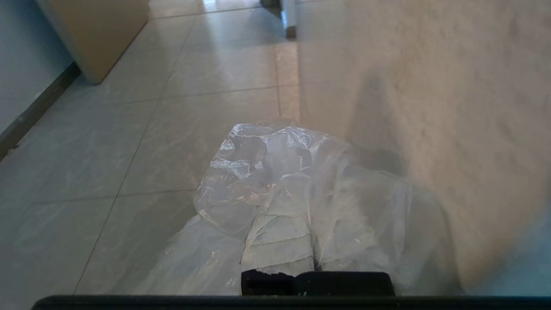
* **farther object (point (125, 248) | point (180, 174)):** Point (180, 174)
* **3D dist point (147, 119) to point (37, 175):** 0.475m
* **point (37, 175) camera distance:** 1.106m
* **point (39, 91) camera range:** 1.426m
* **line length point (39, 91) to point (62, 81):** 0.176m
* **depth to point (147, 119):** 1.313m
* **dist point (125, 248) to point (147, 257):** 0.085m
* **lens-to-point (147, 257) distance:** 0.822m
